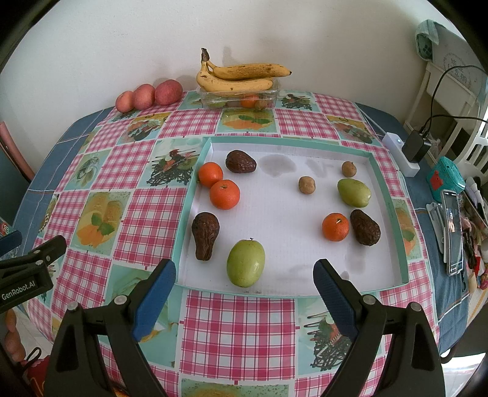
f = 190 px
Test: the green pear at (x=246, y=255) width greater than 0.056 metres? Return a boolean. false
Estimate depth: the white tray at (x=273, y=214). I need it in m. 0.240 metres
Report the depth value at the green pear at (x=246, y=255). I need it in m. 0.179 metres
